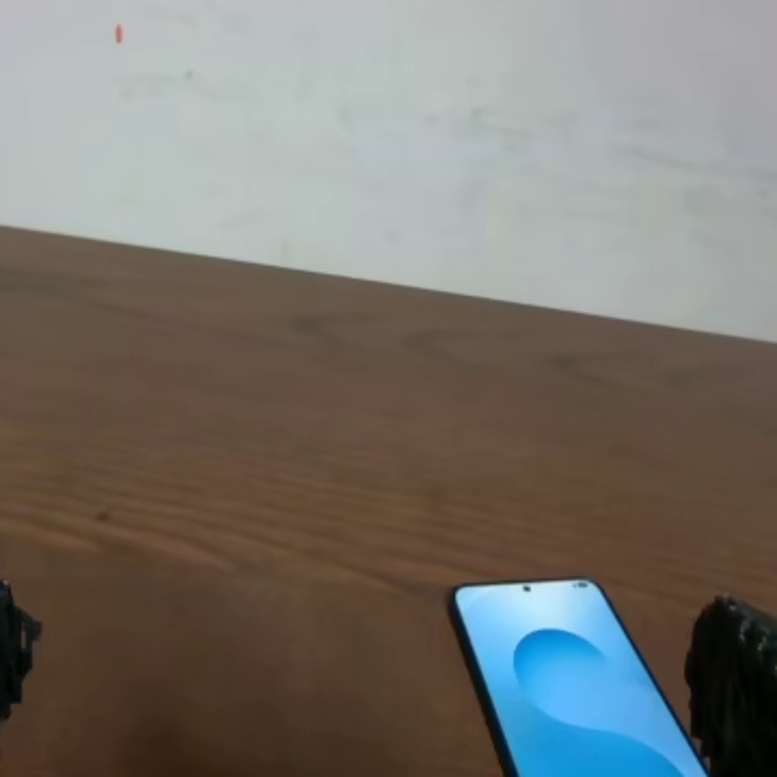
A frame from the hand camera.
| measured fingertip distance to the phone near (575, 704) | 21.8cm |
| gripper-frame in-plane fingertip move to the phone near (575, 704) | right: 8.6cm / down: 15.9cm |
